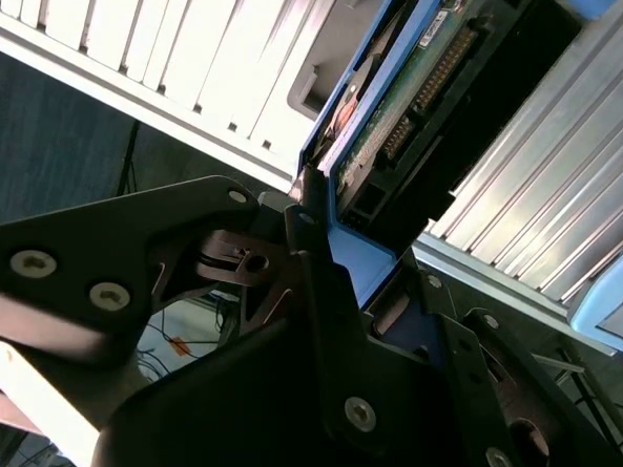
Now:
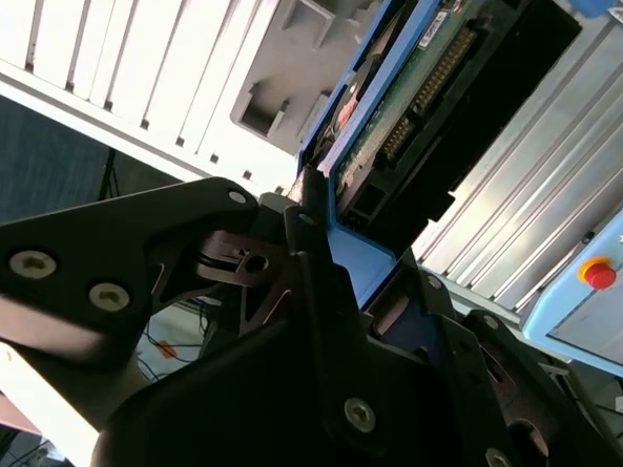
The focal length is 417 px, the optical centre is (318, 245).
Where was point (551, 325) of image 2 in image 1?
[601, 316]
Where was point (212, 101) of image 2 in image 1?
[269, 84]
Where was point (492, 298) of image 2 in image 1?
[538, 289]
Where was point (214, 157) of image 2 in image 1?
[267, 143]
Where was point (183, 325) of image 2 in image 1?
[198, 322]
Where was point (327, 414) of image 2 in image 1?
on the gripper
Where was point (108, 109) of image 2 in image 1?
[161, 93]
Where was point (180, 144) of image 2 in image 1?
[232, 129]
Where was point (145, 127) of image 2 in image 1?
[198, 111]
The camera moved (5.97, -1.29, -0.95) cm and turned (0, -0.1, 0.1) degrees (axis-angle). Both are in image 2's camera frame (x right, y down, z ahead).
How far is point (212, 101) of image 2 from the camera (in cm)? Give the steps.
Same point in image 1: (269, 84)
Lens distortion: small
Corrected for the turn = (269, 84) rotated by (0, 0.1, -0.1) degrees = (269, 84)
Shift in x = 269 - 212 = 57 px
Pixels from centre = 269 - 318 = -49 px
Depth = (focal length * move right - pixels from centre * move ahead) / shift = (417 * 5.97 - (-49) * (-0.95)) / 57 = (2489.49 - 46.55) / 57 = 2442.94 / 57 = 42.9 cm
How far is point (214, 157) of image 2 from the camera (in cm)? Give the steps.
Same point in image 1: (267, 143)
Lens distortion: small
Corrected for the turn = (267, 143) rotated by (0, 0.1, -0.1) degrees = (268, 143)
Shift in x = 268 - 214 = 54 px
Pixels from centre = 268 - 318 = -50 px
Depth = (focal length * move right - pixels from centre * move ahead) / shift = (417 * 5.97 - (-50) * (-0.95)) / 54 = (2489.49 - 47.5) / 54 = 2441.99 / 54 = 45.2 cm
